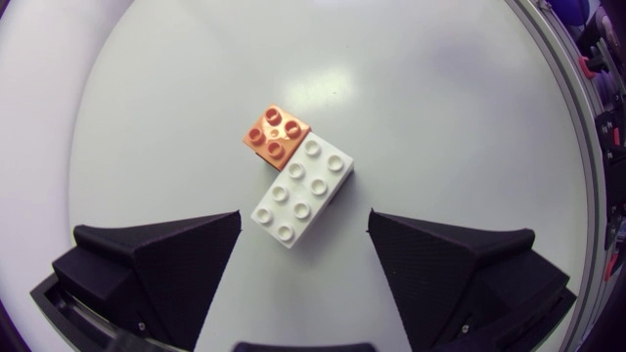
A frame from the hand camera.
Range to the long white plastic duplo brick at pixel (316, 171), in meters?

Estimated at 0.125 meters.

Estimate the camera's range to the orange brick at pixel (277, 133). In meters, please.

I'd say 0.133 meters.

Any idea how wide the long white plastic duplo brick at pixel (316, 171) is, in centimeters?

I'd say 3.2 centimeters.

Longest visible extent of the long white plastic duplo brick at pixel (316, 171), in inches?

I'd say 2.4 inches.

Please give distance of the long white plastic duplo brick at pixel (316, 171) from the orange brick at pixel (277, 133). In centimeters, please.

Around 3.3 centimeters.

